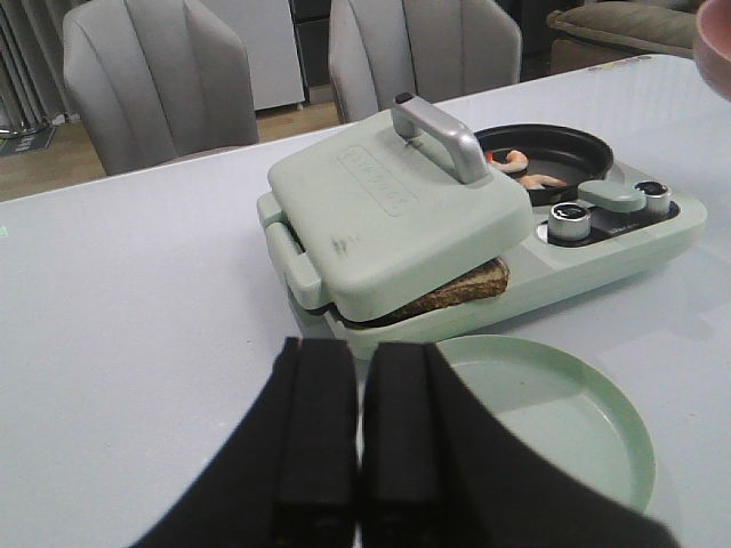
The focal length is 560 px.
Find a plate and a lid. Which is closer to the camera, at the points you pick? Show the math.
Plate: pixel (560, 424), depth ≈ 38.2 cm
Lid: pixel (395, 216), depth ≈ 43.3 cm
Comparison: 38.2 < 43.3
Closer to the camera: plate
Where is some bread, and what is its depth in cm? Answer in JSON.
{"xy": [457, 291], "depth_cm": 41.2}
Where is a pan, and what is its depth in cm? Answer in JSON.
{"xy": [548, 159], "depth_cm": 61.9}
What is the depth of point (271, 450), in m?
0.08
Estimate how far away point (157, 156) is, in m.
1.68
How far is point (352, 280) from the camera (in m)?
0.39
